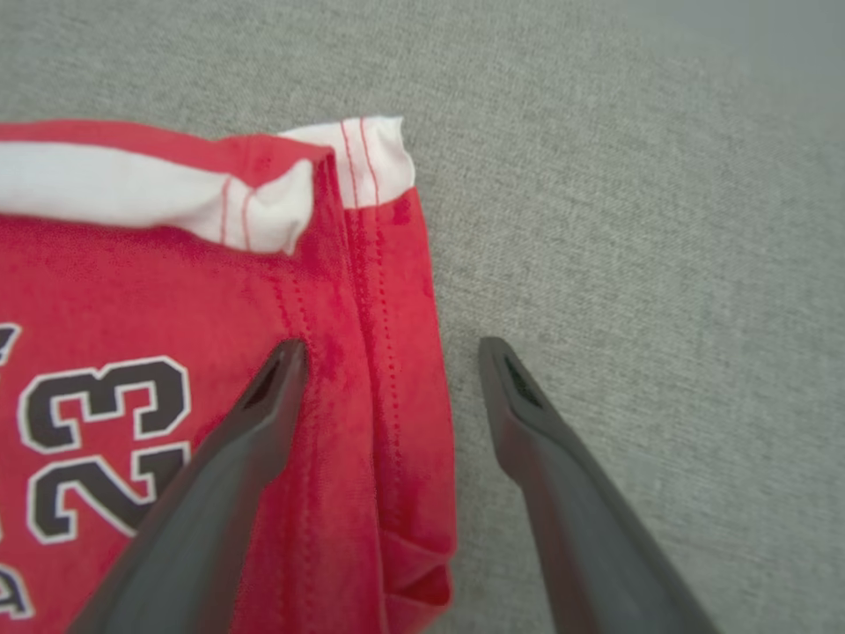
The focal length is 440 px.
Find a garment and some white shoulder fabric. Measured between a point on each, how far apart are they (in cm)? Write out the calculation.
Garment: at (43, 346), depth: about 9.2 cm
White shoulder fabric: at (363, 139), depth: about 10.5 cm
Difference across the image: about 8.5 cm
Depth difference = 10.5 - 9.2 = 1.3 cm
Straight-line distance = sqrt(difference across the image^2 + depth difference^2) = sqrt(8.5^2 + 1.3^2) = 8.6 cm
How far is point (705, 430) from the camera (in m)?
0.109
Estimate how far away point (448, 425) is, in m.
0.101
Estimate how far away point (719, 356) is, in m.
0.114
